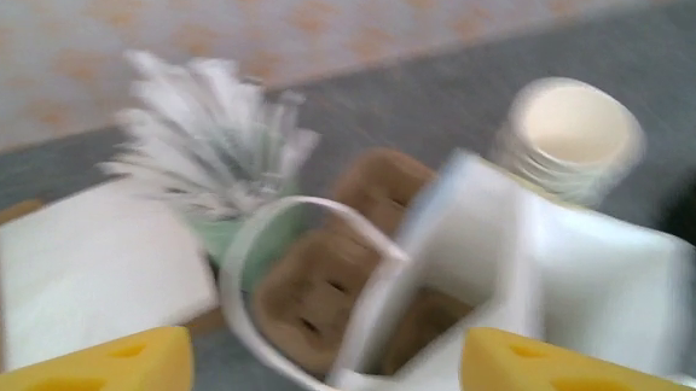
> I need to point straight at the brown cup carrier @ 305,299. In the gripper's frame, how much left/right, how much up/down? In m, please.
It's 0.019 meters to the left and 0.228 meters down in the gripper's frame.
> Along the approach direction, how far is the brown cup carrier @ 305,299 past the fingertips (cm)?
Around 27.9 centimeters forward.
